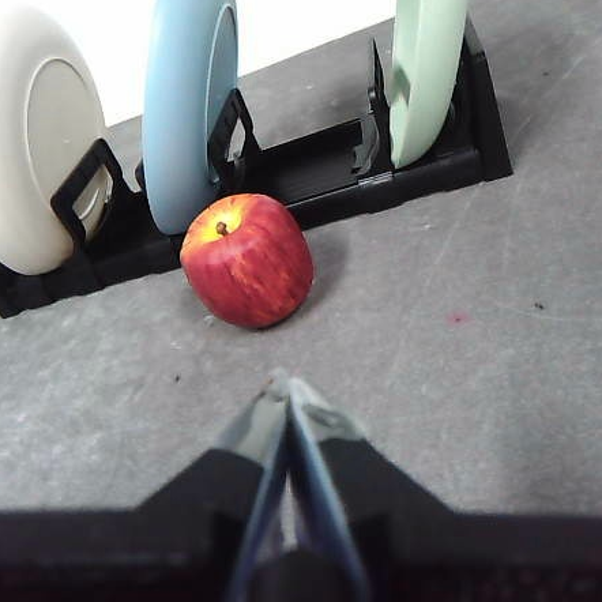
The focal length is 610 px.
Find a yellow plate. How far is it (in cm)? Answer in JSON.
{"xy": [29, 138], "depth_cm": 39.9}
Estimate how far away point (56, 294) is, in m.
0.477
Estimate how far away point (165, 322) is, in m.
0.398
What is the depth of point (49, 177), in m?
0.428
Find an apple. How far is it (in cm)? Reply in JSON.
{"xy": [247, 260], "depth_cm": 31.4}
